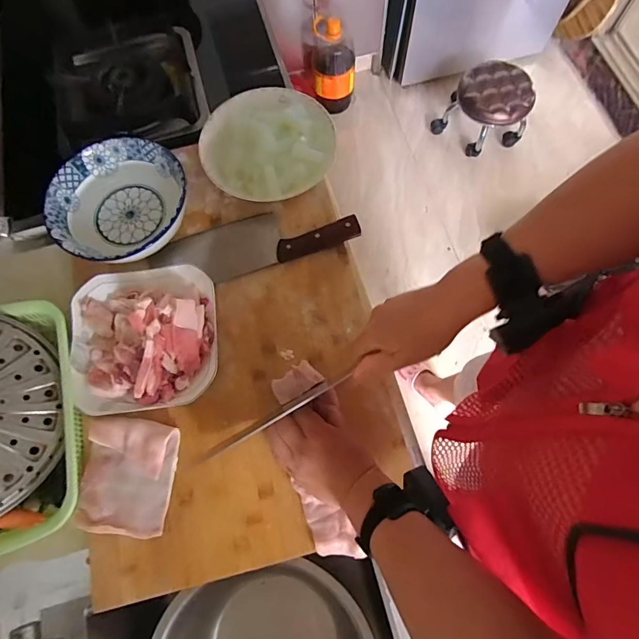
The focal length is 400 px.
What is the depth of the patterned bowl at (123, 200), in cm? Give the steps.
Opposite edges: (44, 200), (185, 200)
True size ≈ 19.7 cm
Size in the image = 185 - 44 = 141 px
Distance = focal length × true size / size in the image = 400 × 19.7 / 141 = 55.9 cm
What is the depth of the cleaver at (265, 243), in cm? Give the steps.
Opposite edges: (147, 261), (360, 227)
True size ≈ 30.2 cm
Size in the image = √((360 - 147)² + (261 - 227)²) = 216 px
Distance = focal length × true size / size in the image = 400 × 30.2 / 216 = 55.9 cm
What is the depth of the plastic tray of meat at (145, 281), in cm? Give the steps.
Opposite edges: (143, 270), (143, 411)
True size ≈ 17.4 cm
Size in the image = 411 - 270 = 141 px
Distance = focal length × true size / size in the image = 400 × 17.4 / 141 = 49.4 cm
